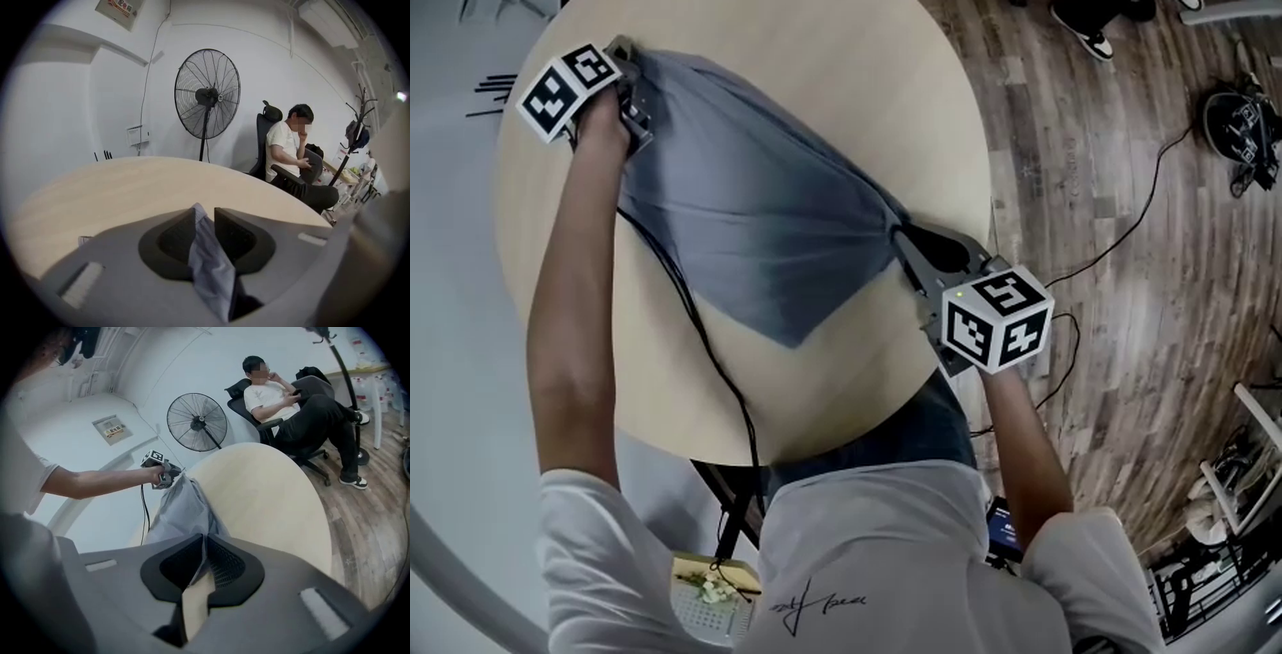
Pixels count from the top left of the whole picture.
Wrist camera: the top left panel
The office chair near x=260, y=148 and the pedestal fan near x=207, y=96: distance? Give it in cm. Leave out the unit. 63.2
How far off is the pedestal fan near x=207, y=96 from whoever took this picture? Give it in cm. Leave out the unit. 70.4
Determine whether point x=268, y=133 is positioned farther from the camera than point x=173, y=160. Yes.
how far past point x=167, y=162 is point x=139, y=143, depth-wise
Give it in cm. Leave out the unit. 75.2
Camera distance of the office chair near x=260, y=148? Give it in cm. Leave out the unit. 76.3
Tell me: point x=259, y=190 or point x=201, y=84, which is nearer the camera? point x=259, y=190
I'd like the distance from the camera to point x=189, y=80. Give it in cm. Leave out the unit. 52.5
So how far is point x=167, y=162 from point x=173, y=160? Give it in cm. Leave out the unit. 2.3
